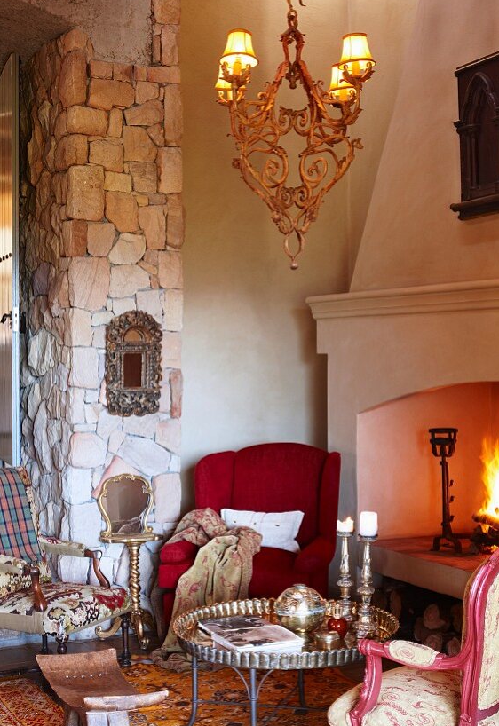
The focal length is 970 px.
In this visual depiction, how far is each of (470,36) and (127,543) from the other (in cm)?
322

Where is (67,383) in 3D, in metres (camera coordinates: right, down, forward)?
(-1.02, 0.12, 5.39)

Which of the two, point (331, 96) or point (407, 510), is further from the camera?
point (407, 510)

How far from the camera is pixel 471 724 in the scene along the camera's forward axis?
2950 millimetres

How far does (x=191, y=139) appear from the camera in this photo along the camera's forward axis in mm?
6103

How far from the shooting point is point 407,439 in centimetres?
581

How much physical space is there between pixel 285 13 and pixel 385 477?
10.1ft

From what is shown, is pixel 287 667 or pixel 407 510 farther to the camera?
pixel 407 510

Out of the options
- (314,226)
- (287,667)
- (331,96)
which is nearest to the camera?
(287,667)

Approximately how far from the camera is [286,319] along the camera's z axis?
6.47 metres

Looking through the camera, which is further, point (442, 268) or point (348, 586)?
point (442, 268)

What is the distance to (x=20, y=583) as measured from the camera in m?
4.75

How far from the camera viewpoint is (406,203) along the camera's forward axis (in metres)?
5.41

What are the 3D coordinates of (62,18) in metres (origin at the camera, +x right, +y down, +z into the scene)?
(-1.01, -1.87, 5.28)

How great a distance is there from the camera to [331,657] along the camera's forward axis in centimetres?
354

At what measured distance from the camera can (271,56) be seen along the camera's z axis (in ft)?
20.8

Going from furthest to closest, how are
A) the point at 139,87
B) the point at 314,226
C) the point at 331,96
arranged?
1. the point at 314,226
2. the point at 139,87
3. the point at 331,96

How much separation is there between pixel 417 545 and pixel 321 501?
1.97 feet

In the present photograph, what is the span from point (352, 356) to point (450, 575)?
146 cm

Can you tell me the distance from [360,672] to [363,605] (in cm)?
97

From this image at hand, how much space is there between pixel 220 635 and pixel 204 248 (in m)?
3.05

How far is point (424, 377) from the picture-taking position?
16.9 ft

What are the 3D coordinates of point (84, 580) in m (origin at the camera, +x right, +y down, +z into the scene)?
(-0.93, 1.23, 5.42)
